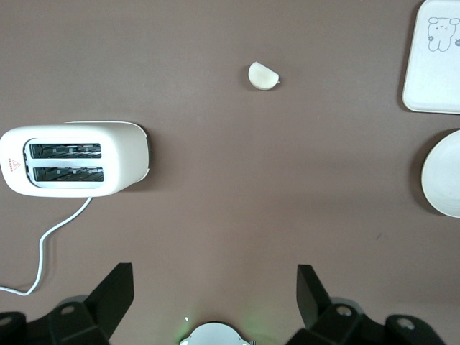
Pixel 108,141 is 16cm above the work surface.
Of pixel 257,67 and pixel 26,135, pixel 26,135 is higher.
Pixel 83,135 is 16cm above the work surface.
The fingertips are 48cm off the work surface.
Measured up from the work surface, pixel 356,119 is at 0cm.
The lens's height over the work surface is 62cm.
